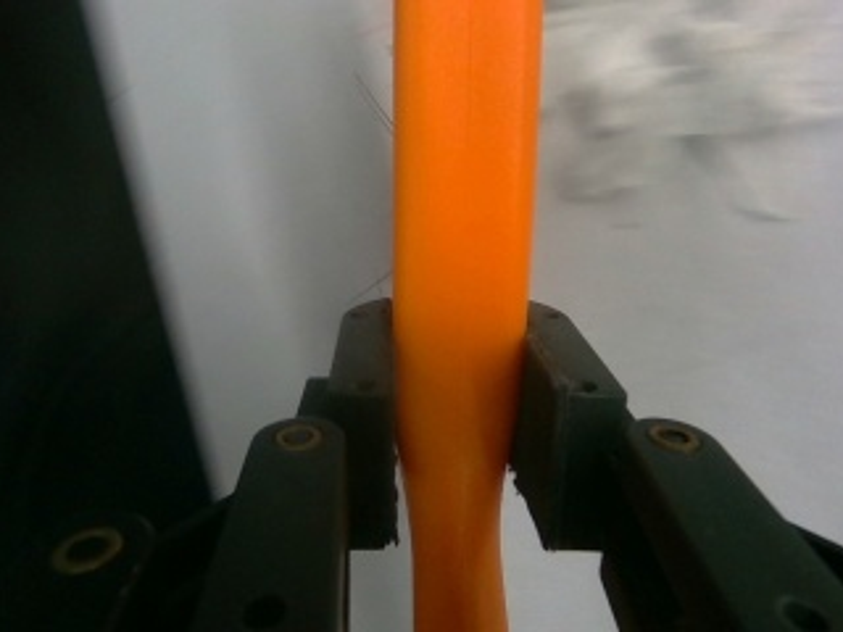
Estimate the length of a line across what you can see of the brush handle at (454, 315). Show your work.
Actual size ≈ 2.1 cm
Opposite edges: (393, 315), (525, 316)
Size in the image = √((525 − 393)² + (316 − 315)²) = 132 px
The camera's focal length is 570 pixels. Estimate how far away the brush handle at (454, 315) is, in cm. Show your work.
Depth = focal length × actual size ÷ size in the image = 570 × 2.1 ÷ 132 = 9.1 cm
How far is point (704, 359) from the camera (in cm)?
18.3
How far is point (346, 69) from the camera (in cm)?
20.3
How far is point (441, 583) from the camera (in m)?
0.097
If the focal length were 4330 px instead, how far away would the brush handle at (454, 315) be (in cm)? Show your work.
Depth = focal length × actual size ÷ size in the image = 4330 × 2.1 ÷ 132 = 68.9 cm
